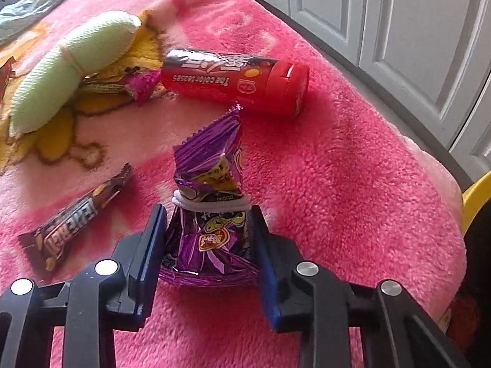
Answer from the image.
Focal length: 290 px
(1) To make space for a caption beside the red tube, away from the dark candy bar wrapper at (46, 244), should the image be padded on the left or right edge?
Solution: right
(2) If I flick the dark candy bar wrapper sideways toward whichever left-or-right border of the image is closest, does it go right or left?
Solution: left
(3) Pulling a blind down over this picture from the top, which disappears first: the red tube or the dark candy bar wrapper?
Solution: the red tube
